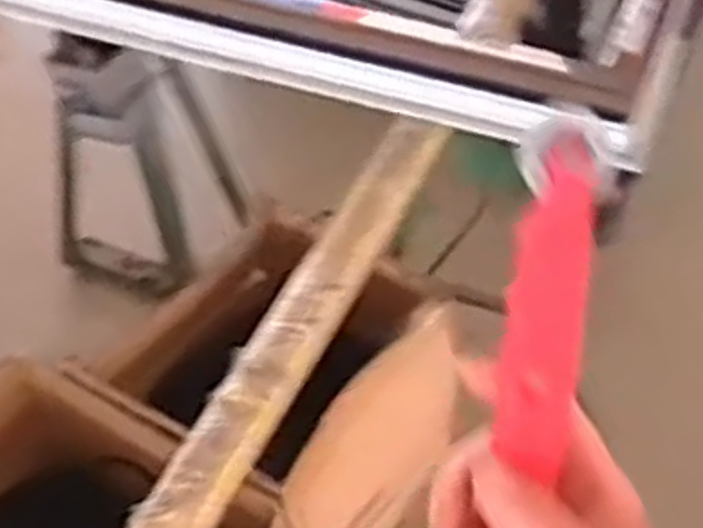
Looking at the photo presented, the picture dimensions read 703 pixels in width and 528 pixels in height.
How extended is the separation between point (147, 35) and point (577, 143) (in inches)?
39.85

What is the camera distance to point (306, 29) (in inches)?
47.23

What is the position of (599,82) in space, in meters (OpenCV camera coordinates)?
(0.258, -0.189, 1.075)

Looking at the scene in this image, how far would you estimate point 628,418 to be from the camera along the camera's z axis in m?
1.65

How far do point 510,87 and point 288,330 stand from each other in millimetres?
380

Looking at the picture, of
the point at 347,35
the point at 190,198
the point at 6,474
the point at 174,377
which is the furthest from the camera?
the point at 190,198

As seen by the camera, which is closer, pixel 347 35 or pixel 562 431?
pixel 562 431

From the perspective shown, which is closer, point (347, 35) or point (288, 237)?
point (347, 35)

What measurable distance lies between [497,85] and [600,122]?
11.9cm

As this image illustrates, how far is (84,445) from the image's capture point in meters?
1.64

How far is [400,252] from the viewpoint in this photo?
5.449 feet

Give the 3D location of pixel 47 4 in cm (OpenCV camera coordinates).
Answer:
(-35.2, -30.1, 130.2)

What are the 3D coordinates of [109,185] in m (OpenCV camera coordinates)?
(-0.529, -0.168, 2.385)

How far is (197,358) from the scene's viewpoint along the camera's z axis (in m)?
1.78

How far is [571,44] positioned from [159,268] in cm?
93.0

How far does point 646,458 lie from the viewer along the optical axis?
1661mm

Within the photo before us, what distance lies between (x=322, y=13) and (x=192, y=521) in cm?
61.1

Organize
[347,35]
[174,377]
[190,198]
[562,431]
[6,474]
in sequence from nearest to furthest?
[562,431], [347,35], [6,474], [174,377], [190,198]

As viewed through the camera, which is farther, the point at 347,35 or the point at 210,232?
the point at 210,232

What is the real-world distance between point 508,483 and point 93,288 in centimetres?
193.6

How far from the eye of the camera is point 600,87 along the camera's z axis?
3.533ft

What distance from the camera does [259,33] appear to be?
1.23 meters

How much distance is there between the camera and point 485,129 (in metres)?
1.15
